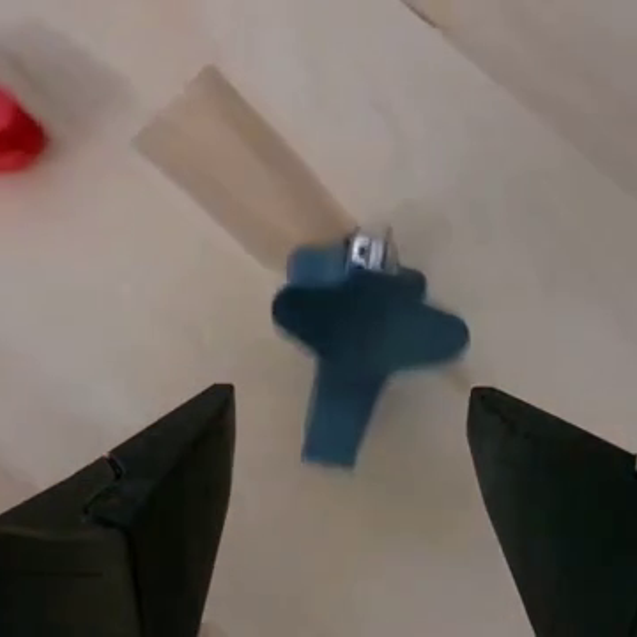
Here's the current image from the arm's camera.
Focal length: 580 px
Question: Operator question: how far should I jog the arm left/right and up/down to center on the blue staple remover at (x=358, y=345)?
Answer: 0.1 cm to the right, then 1.1 cm up

